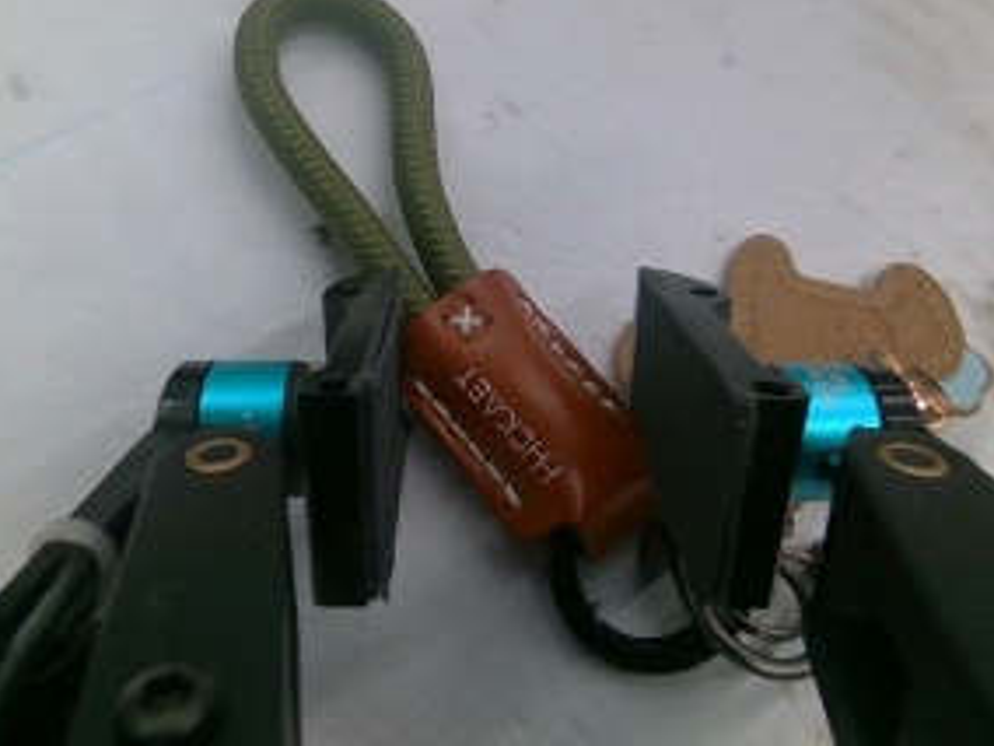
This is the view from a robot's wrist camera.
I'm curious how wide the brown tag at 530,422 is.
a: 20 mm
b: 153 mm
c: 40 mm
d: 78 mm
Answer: a
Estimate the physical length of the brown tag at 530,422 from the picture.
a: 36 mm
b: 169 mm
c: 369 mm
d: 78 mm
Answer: a
